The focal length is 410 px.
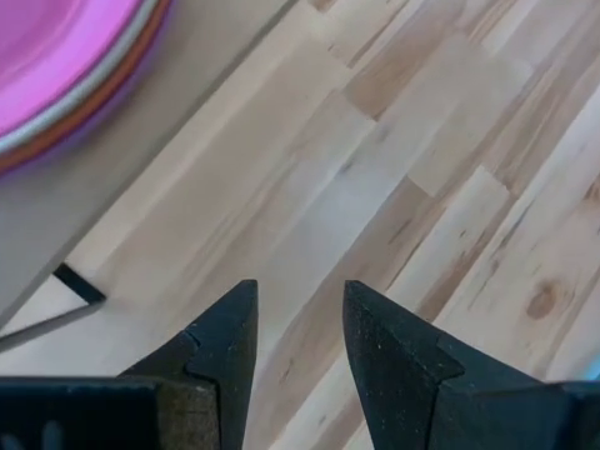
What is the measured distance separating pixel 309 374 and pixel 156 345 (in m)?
0.11

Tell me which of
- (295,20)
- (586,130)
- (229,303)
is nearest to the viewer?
(229,303)

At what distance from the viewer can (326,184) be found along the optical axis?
0.32 m

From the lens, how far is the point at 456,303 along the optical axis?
329 mm

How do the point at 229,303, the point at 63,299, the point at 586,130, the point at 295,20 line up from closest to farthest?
the point at 229,303, the point at 63,299, the point at 295,20, the point at 586,130

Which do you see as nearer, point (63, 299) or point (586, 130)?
point (63, 299)

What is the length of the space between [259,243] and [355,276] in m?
0.08

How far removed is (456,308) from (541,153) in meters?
0.15

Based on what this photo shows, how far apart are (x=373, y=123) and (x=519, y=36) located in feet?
0.53

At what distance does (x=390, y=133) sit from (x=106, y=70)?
0.26 metres

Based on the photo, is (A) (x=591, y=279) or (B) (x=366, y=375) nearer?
(B) (x=366, y=375)

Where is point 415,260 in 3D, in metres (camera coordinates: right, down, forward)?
(0.090, 0.028, 0.327)

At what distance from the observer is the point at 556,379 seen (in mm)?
336

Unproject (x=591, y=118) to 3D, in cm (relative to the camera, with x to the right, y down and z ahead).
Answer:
(25.5, -9.4, 37.3)

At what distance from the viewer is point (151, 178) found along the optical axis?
29.6cm

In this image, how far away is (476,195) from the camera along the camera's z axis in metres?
0.34

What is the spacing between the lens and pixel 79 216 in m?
0.15

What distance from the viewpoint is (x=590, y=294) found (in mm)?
351

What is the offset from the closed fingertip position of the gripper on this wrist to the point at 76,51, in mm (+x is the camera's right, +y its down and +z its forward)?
(-68, -72, 6)

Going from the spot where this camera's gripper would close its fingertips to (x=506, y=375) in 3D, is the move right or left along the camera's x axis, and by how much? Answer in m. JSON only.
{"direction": "right", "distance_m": 0.030}

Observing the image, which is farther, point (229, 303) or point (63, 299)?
point (63, 299)

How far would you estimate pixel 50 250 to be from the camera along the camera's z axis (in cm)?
14.4

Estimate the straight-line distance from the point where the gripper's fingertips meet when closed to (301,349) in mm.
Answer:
205

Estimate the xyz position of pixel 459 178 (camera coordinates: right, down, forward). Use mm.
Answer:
(130, -38, 343)

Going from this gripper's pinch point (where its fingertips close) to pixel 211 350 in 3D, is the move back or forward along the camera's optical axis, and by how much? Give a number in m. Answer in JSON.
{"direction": "back", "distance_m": 0.044}

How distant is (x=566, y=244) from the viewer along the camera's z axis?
0.35m

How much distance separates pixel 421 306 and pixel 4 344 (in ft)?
0.90
